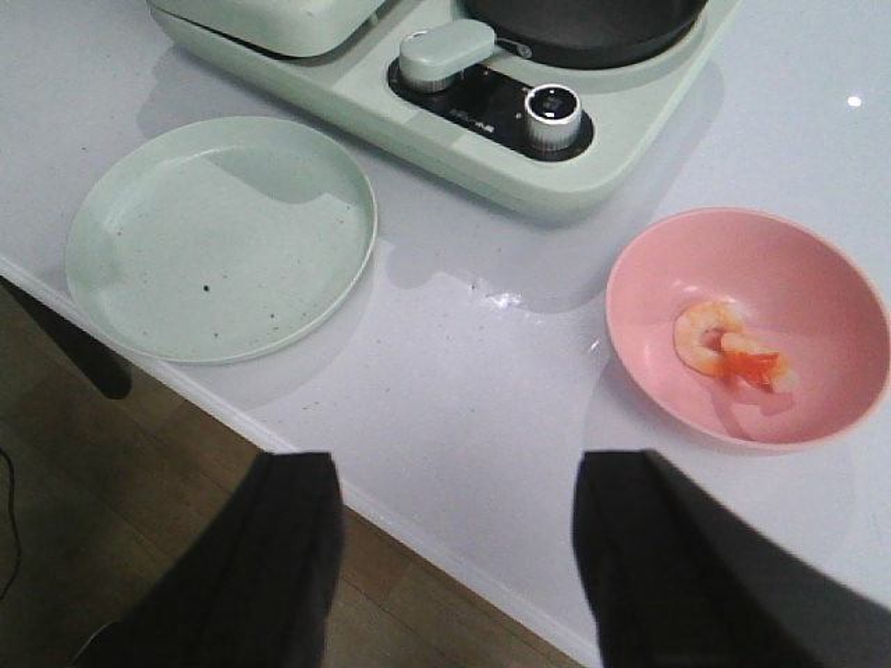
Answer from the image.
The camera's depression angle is 61 degrees.
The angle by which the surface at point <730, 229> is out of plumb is 30 degrees.
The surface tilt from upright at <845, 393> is 24 degrees.
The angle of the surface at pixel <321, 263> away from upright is 90 degrees.
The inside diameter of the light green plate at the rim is 18 cm.
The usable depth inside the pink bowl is 5 cm.
